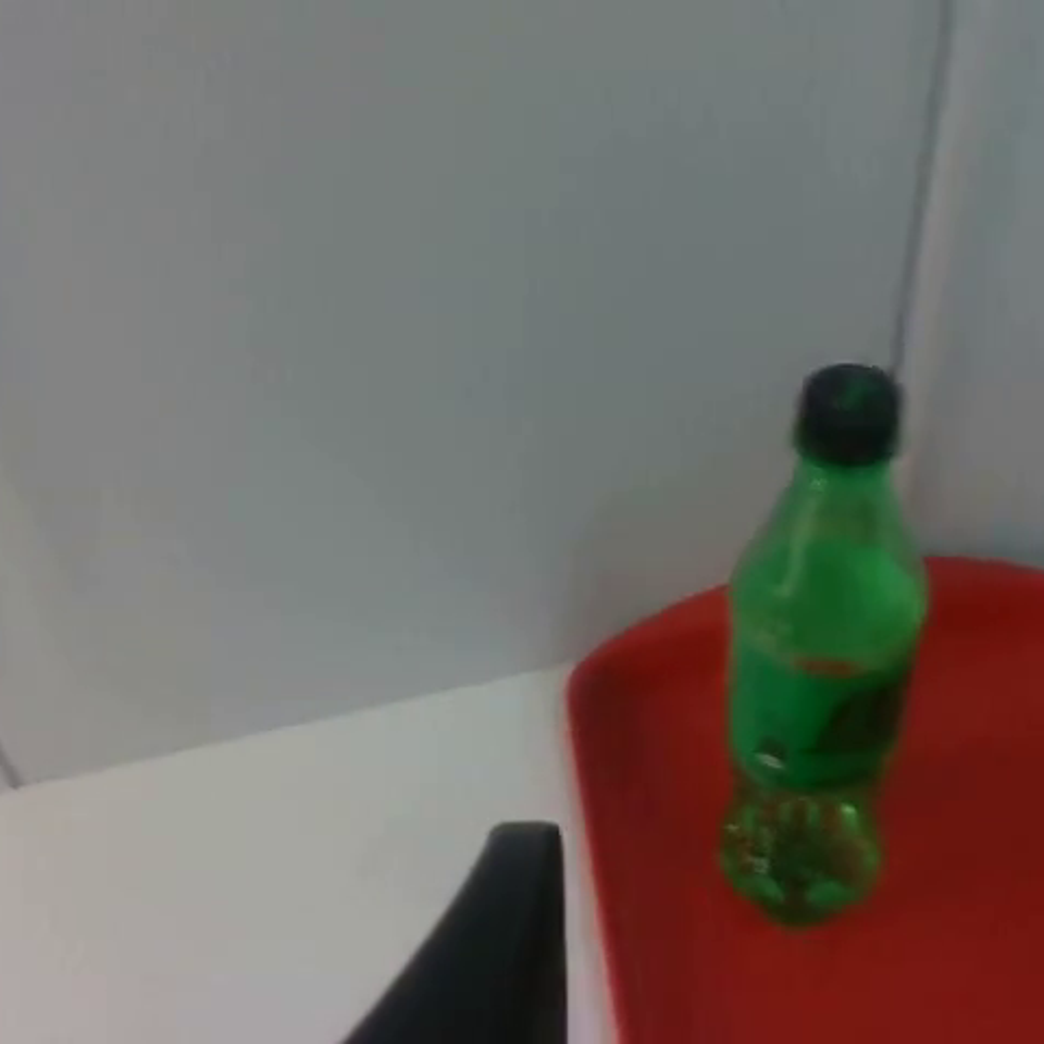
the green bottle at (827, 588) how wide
5.6 cm

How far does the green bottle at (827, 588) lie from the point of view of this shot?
39.2 cm

